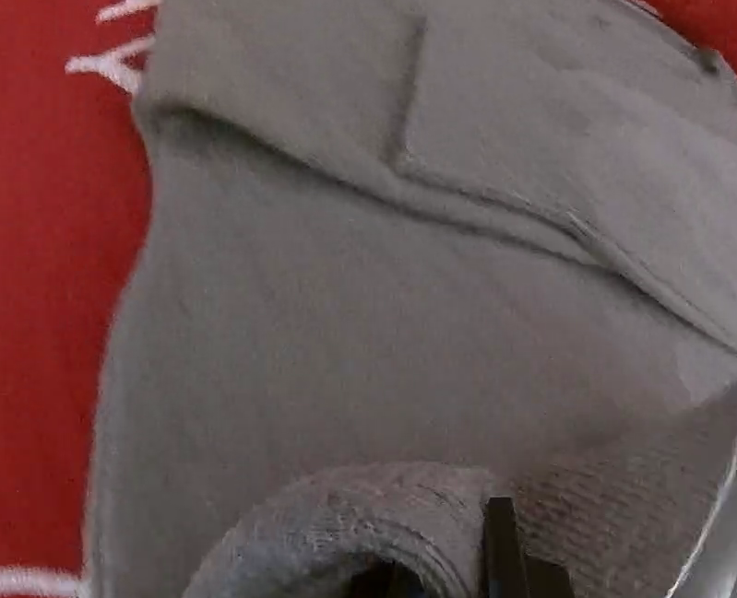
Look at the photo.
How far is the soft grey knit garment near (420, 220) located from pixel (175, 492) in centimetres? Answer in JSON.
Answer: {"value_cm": 13.5}
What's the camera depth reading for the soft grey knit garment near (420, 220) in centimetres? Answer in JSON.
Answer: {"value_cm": 22.2}
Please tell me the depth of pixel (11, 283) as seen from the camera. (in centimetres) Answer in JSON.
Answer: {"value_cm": 18.0}
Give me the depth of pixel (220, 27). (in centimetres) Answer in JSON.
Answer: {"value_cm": 21.9}
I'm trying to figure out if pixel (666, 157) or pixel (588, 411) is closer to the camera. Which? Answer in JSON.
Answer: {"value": "pixel (588, 411)"}
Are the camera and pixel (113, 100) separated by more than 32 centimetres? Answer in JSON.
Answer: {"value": false}
